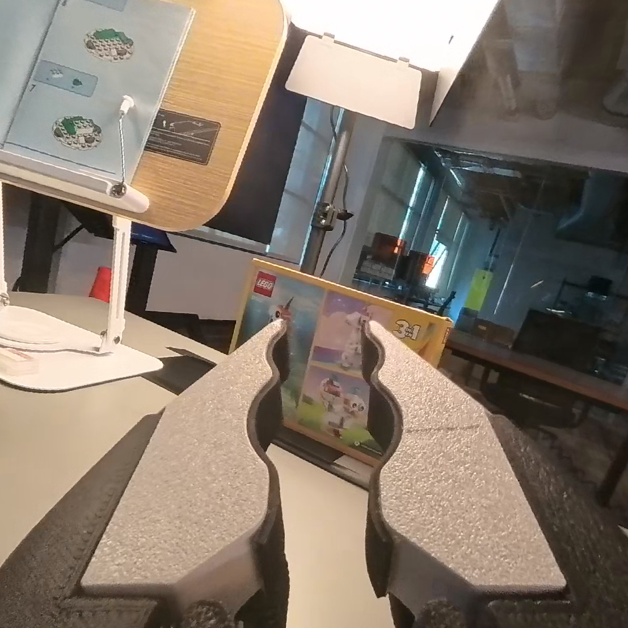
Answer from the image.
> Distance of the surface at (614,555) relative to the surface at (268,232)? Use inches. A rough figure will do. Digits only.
91
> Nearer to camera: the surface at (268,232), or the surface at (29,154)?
surface at (29,154)
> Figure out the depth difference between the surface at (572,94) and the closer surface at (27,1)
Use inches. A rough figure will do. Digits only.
156
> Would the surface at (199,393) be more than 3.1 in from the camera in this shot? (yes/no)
yes
